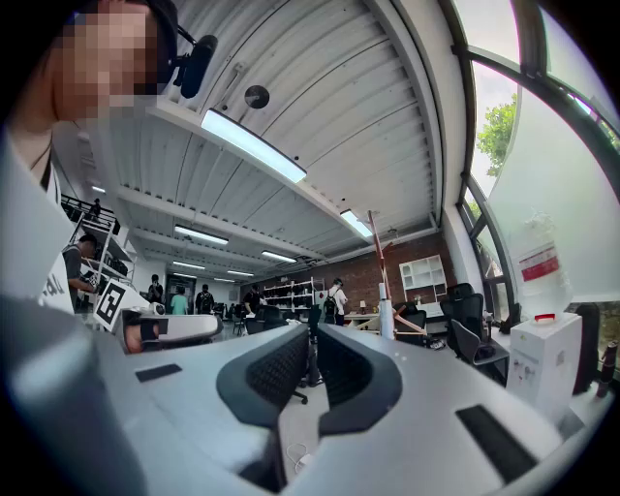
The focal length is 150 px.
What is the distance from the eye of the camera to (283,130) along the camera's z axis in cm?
135.6

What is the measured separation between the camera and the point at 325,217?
3126mm

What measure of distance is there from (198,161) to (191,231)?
1.685 metres

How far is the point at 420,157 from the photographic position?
1.616m

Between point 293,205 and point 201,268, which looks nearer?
point 293,205

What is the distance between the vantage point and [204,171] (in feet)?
5.625

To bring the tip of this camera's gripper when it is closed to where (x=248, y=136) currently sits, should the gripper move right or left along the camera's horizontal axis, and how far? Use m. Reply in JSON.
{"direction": "left", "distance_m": 0.580}

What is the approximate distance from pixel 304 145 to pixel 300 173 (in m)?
0.404

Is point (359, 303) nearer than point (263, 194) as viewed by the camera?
No

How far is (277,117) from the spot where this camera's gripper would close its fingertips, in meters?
1.874

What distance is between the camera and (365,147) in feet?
5.186

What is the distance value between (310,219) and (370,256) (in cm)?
227.3

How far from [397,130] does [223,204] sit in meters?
3.025

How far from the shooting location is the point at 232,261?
501.3 cm

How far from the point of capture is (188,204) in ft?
7.530

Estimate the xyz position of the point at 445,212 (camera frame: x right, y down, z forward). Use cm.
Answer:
(269.6, -77.9, 229.7)

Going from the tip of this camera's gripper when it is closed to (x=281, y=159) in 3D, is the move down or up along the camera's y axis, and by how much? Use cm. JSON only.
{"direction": "up", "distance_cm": 101.6}

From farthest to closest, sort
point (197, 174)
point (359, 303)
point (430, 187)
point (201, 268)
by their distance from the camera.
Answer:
point (201, 268), point (359, 303), point (430, 187), point (197, 174)

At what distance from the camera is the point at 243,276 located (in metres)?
5.378

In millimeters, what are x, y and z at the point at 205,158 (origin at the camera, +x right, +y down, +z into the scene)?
(-1433, -1255, 1520)

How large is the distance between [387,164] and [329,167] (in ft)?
2.782

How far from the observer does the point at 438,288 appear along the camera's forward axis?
272.6 centimetres

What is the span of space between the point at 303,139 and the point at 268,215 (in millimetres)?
1760

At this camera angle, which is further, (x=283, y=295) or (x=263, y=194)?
(x=283, y=295)

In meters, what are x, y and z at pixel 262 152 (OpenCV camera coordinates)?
(-0.503, -0.996, 1.269)

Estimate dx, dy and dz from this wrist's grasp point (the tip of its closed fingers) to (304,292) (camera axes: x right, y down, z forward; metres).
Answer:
(-0.241, 1.361, 4.804)

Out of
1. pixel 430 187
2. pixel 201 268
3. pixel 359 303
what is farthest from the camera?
pixel 201 268
